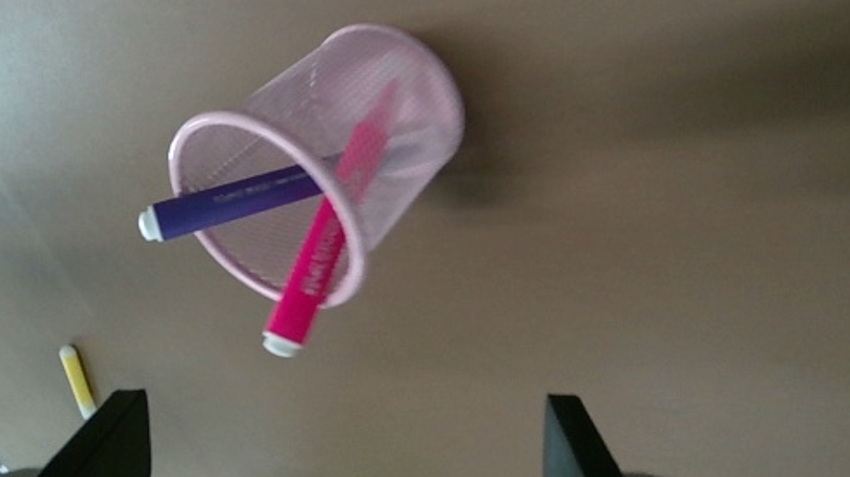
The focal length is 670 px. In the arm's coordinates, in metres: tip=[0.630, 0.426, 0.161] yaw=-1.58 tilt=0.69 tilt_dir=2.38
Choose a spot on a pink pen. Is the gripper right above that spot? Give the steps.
Pink pen: pixel (313, 274)
Where the gripper would land: (559, 116)
Gap right in the picture: about -0.057 m
Gap up in the picture: about -0.031 m
Picture right, in the arm's axes = (cos(yaw), sin(yaw)) = (cos(-1.58), sin(-1.58)) = (-0.009, -1.000)
Picture up, in the arm's axes = (-sin(yaw), cos(yaw)) = (1.000, -0.009)
Move = gap right * picture right + gap up * picture up = -0.057 * (-0.009, -1.000) + (-0.031) * (1.000, -0.009) = (-0.030, 0.057) m
Target = tip + move = (0.630, 0.426) + (-0.030, 0.057) = (0.600, 0.483) m
Length of the move = sqrt((-0.030)^2 + 0.057^2) = 0.064 m
Lined up (within 0.02 m)? 0.064 >= 0.02, so no
